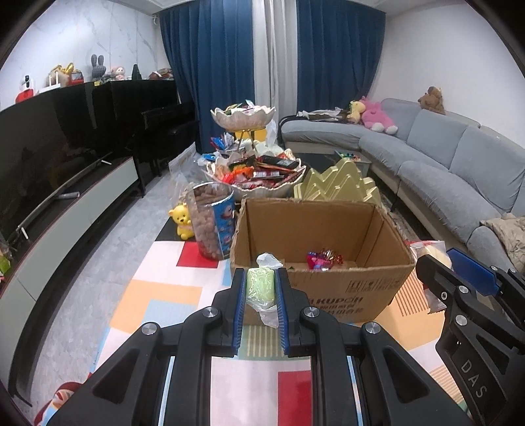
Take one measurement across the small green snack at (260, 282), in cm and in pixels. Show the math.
Real span ~ 2.6 cm
Edge pixels: (260, 267), (260, 310)
Apparent span = 310 - 267 = 43 px
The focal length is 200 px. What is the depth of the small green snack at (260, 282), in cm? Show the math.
Distance from the camera = focal length * real span / apparent span = 200 * 2.6 / 43 = 12.1 cm
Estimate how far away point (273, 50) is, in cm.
177.5
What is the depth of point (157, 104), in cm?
182.6
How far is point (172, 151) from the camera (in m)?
1.81
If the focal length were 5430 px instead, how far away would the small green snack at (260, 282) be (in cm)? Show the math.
Distance from the camera = focal length * real span / apparent span = 5430 * 2.6 / 43 = 328.3 cm
